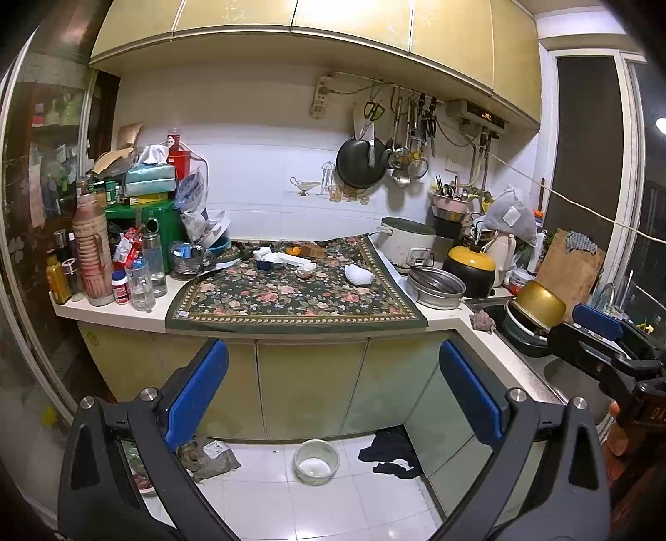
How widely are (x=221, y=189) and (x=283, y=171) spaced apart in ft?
0.849

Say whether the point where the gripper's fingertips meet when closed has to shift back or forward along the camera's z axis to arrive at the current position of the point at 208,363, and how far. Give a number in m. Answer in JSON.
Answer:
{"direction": "back", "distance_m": 0.036}

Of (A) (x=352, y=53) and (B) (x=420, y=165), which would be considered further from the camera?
(B) (x=420, y=165)

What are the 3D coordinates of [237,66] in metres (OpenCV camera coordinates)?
(-0.368, -0.778, 0.698)

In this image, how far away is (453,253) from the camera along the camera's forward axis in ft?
3.041

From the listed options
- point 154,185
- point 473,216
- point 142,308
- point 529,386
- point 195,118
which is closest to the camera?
point 529,386

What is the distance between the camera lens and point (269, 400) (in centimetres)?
73.9

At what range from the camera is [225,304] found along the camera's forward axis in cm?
64.3

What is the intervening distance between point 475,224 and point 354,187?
600 mm

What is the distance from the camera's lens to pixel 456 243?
1.066m

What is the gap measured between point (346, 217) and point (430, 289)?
505mm

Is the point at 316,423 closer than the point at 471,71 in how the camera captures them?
No

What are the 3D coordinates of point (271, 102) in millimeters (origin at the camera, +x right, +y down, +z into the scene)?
(-235, -633, 803)

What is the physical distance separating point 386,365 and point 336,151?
0.817m

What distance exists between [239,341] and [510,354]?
2.459 ft

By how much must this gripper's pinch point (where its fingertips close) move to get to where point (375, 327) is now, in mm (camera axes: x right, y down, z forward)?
(115, 122, 539)

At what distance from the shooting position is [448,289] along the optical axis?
836 millimetres

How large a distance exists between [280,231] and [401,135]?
64.1 cm

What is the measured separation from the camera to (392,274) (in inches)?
36.62

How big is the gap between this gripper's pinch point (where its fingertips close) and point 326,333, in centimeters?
52.2

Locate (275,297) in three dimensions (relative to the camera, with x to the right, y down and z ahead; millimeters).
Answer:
(-165, 82, 720)

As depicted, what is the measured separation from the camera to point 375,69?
71.2cm

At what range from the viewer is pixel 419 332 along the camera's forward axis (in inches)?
28.84

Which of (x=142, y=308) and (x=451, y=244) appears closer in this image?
(x=142, y=308)

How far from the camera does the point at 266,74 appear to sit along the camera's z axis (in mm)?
743

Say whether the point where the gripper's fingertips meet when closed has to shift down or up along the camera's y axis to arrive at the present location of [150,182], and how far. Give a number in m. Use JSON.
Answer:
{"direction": "up", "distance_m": 0.316}

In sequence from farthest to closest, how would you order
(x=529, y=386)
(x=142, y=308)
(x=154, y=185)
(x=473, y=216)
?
(x=473, y=216) → (x=154, y=185) → (x=142, y=308) → (x=529, y=386)
